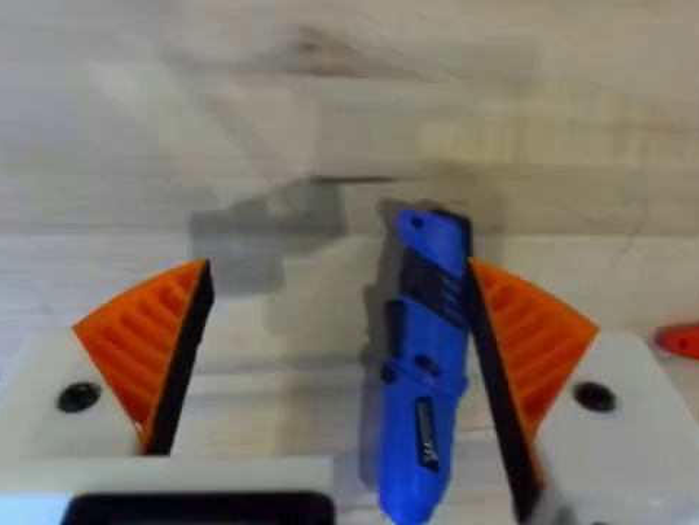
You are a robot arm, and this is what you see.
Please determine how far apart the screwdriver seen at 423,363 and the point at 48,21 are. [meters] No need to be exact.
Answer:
0.27 m.
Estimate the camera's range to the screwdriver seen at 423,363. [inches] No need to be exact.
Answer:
12 in.
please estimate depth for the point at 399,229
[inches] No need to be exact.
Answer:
12 in.
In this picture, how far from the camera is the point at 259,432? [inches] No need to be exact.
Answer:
14 in.
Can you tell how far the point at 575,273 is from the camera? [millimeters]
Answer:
363 mm.
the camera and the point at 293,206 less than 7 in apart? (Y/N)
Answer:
N.
